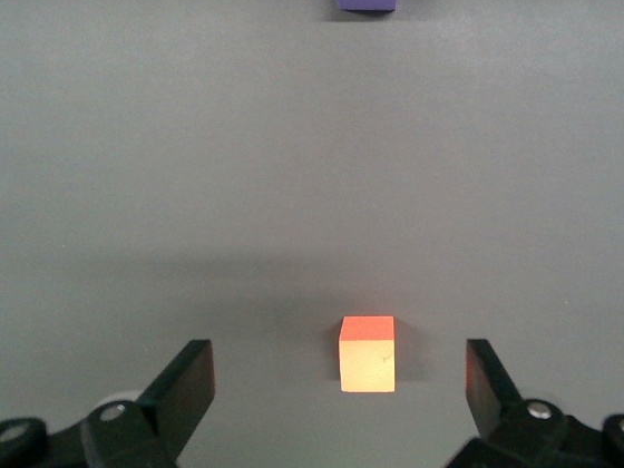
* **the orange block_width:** 62 millimetres
